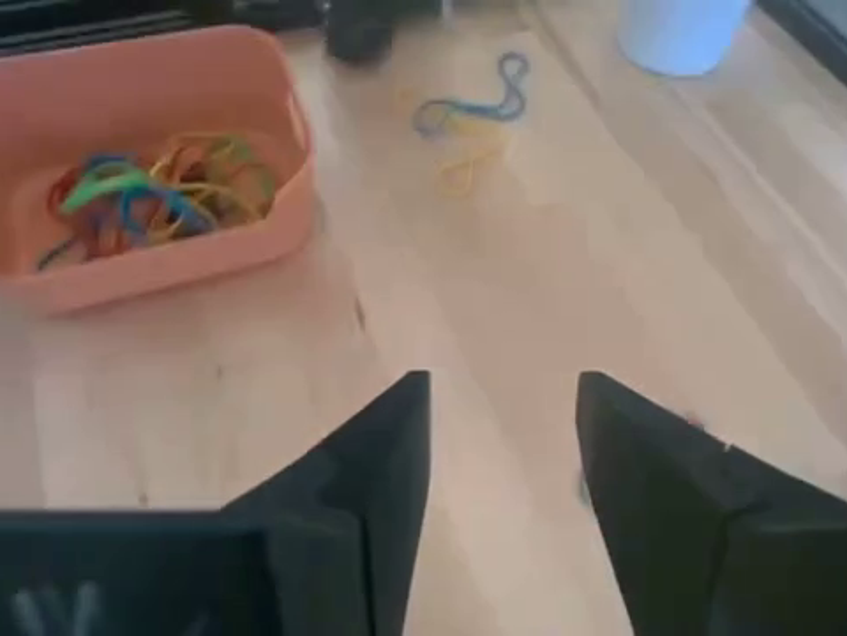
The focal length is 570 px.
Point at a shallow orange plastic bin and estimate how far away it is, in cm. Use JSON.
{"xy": [11, 117], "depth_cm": 34.7}
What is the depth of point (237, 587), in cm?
3.4
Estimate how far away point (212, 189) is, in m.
0.357
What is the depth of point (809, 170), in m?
0.452
